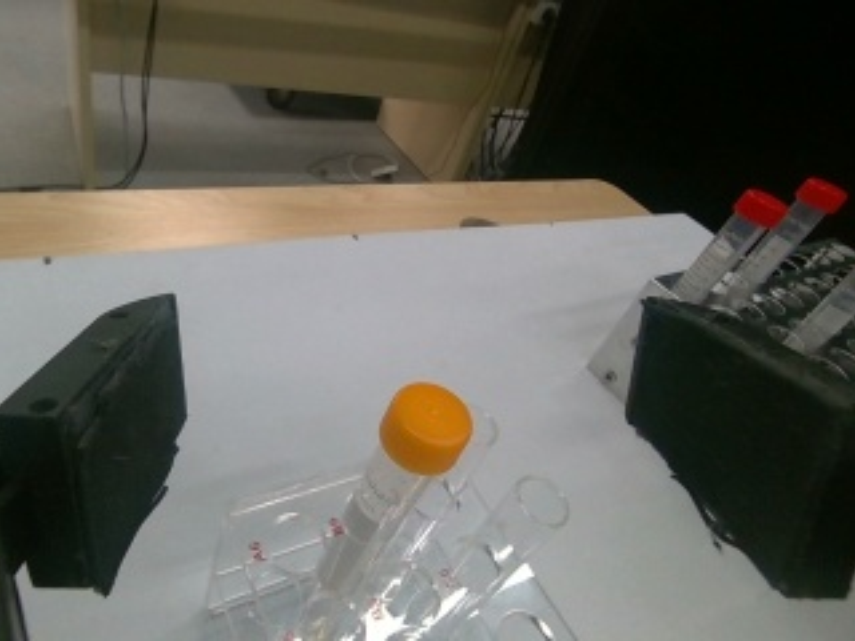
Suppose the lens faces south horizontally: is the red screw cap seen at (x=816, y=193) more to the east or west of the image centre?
west
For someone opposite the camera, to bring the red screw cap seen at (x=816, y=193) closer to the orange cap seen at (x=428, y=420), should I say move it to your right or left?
right
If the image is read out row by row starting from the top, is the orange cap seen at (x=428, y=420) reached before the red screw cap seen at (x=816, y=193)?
no
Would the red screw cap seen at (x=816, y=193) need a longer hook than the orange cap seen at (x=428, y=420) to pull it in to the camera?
yes
